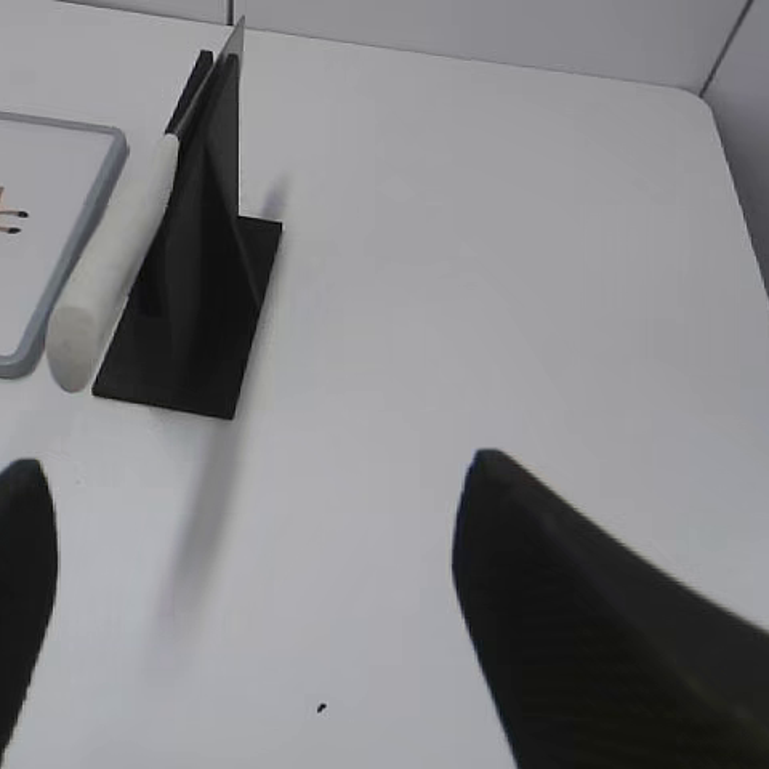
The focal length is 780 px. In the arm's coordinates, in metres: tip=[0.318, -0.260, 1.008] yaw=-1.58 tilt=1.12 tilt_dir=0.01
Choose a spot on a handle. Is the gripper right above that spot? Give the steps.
Handle: at (119, 271)
Spot straight below the gripper: below the picture
Gap right in the picture ≈ -0.051 m
Gap up in the picture ≈ 0.149 m
Picture right, in the arm's axes = (cos(yaw), sin(yaw)) = (cos(-1.58), sin(-1.58)) = (-0.009, -1.000)
Picture up, in the arm's axes = (-sin(yaw), cos(yaw)) = (1.000, -0.009)
Move = gap right · picture right + gap up · picture up = -0.051 · (-0.009, -1.000) + 0.149 · (1.000, -0.009) = (0.149, 0.050) m
Goal = tip + move = (0.318, -0.260) + (0.149, 0.050) = (0.467, -0.210) m
Distance to move = √(0.149² + 0.050²) = 0.157 m
Lined up (within 0.02 m)? 0.157 ≥ 0.02, so no
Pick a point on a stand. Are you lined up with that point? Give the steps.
Stand: at (196, 303)
Spot straight below the gripper: below the picture
Gap right in the picture ≈ -0.035 m
Gap up in the picture ≈ 0.234 m
Picture right, in the arm's axes = (cos(yaw), sin(yaw)) = (cos(-1.58), sin(-1.58)) = (-0.009, -1.000)
Picture up, in the arm's axes = (-sin(yaw), cos(yaw)) = (1.000, -0.009)
Move = gap right · picture right + gap up · picture up = -0.035 · (-0.009, -1.000) + 0.234 · (1.000, -0.009) = (0.234, 0.033) m
Goal = tip + move = (0.318, -0.260) + (0.234, 0.033) = (0.552, -0.227) m
Distance to move = √(0.234² + 0.033²) = 0.236 m
Lined up (within 0.02 m)? 0.236 ≥ 0.02, so no
